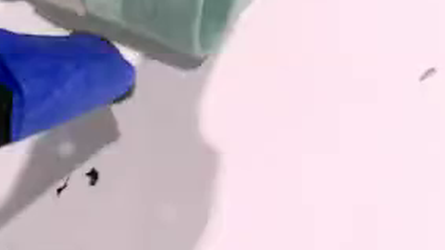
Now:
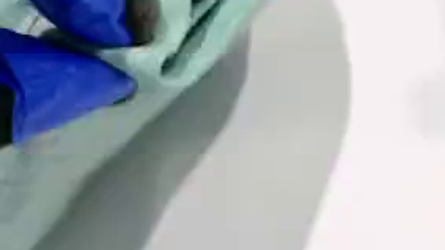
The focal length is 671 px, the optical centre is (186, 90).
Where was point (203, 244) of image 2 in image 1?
[320, 49]
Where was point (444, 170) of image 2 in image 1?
out of view
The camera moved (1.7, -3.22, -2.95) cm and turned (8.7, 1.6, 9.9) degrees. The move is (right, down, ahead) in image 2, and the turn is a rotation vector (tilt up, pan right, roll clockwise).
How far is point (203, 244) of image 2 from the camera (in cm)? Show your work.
In image 1: (320, 49)
Lens distortion: too large to triangulate
Depth by eye ≈ 15.5 cm
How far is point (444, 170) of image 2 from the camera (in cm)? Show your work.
In image 1: out of view, so can't triangulate
Depth by eye ≈ 14.1 cm
